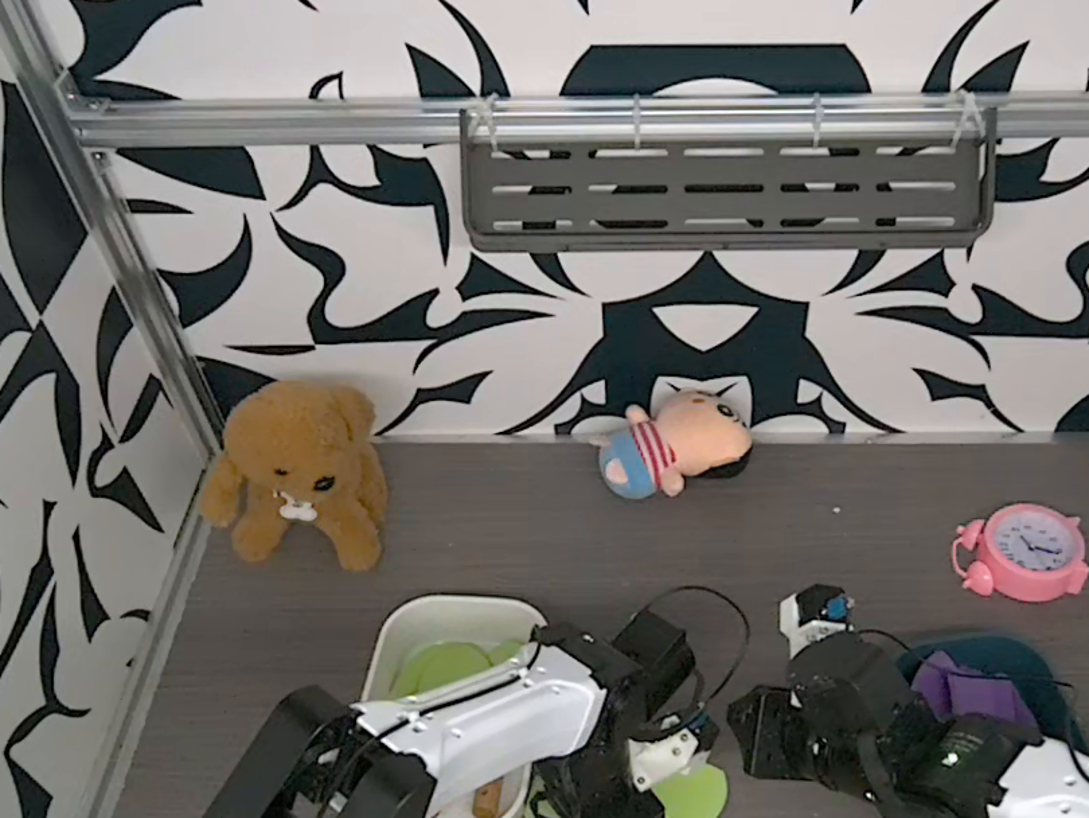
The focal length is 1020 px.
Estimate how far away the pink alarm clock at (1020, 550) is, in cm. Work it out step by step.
Actual size ≈ 11.3 cm
Endpoints: (1020, 498), (1020, 602)
Size in the image = 602 − 498 = 104 px
Distance = focal length × actual size / size in the image = 1020 × 11.3 / 104 = 110.8 cm
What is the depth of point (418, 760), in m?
0.513
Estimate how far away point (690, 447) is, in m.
1.131
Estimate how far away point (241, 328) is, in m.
1.142
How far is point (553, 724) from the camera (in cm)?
59.1
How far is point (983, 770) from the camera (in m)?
0.615
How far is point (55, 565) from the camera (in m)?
0.959
